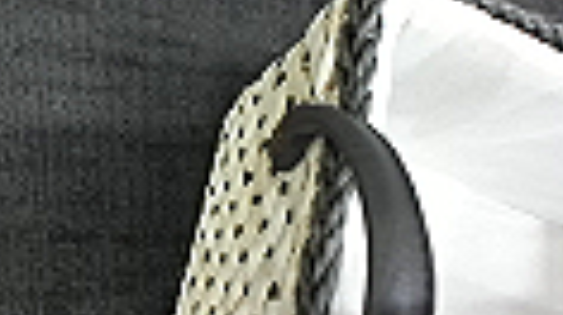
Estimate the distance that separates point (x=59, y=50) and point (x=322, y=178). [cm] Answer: approximately 22.0 centimetres
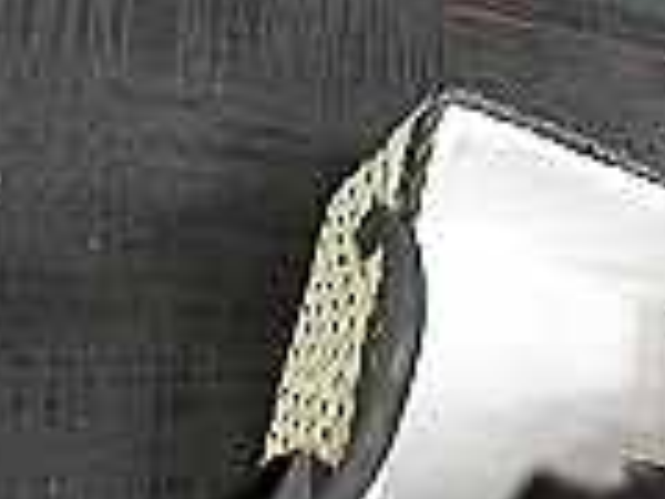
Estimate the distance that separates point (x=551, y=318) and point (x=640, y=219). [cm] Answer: approximately 14.9 centimetres
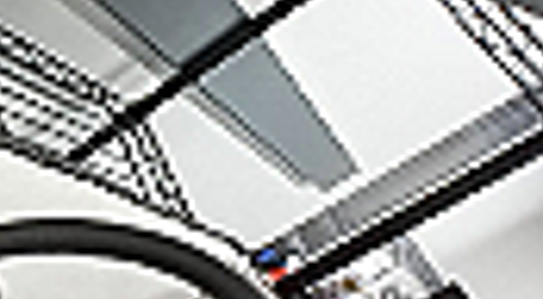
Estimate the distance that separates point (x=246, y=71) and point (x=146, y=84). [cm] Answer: approximately 15.7 centimetres
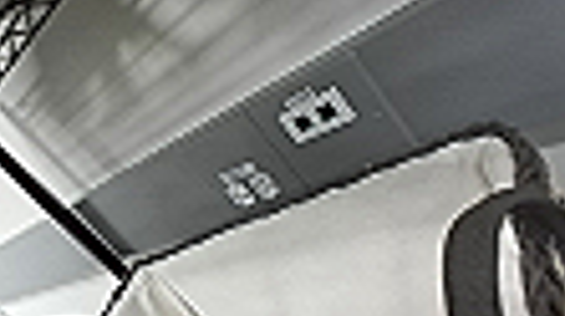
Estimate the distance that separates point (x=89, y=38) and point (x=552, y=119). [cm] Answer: approximately 47.5 centimetres
